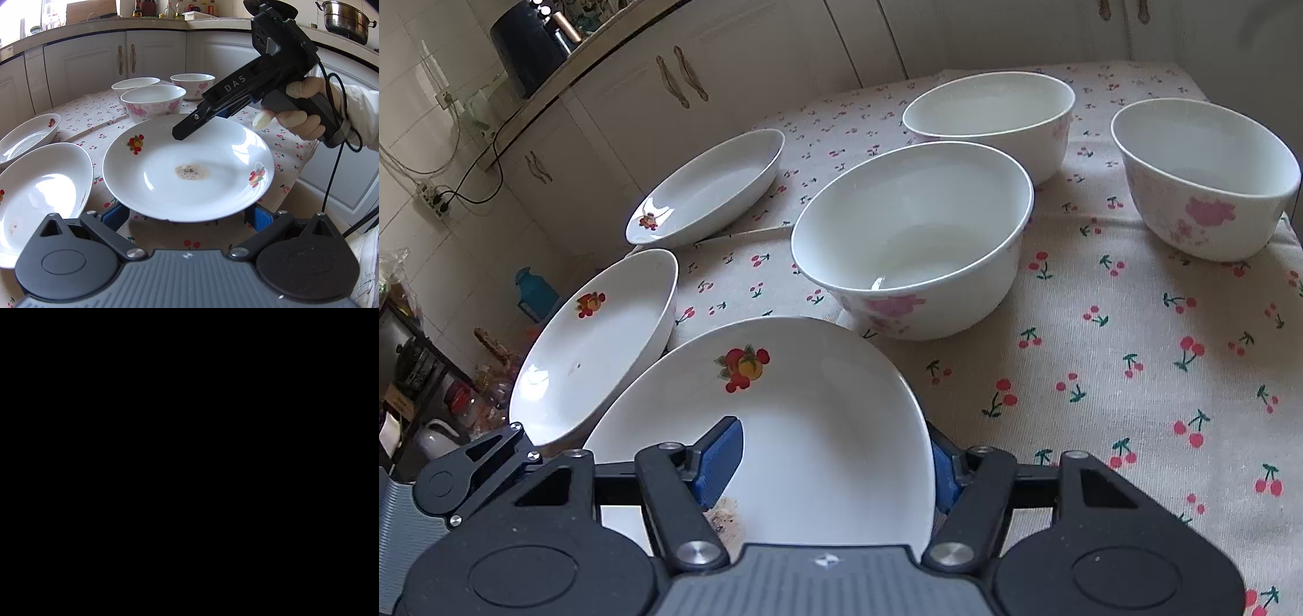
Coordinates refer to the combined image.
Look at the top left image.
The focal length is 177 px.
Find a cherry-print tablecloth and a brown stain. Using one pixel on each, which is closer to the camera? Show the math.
Cherry-print tablecloth: pixel (94, 106), depth ≈ 39.2 cm
Brown stain: pixel (188, 169), depth ≈ 18.9 cm
Compare the depths: 18.9 < 39.2
Answer: brown stain
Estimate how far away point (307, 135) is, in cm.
17.1
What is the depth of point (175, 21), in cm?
68.8
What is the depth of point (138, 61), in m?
0.73
